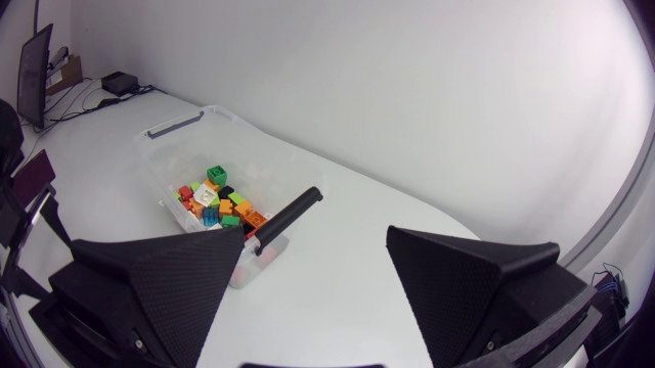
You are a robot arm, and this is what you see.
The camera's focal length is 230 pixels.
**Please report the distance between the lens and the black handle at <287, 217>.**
About 24.7 cm

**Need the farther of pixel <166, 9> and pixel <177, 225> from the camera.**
Pixel <166, 9>

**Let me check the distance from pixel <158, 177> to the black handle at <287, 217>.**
About 17.4 cm

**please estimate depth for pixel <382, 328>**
About 32.5 cm

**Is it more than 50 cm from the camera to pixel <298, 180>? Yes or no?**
No

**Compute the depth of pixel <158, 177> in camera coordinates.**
About 24.4 cm

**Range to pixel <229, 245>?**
About 8.5 cm

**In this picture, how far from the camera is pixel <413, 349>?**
About 29.6 cm

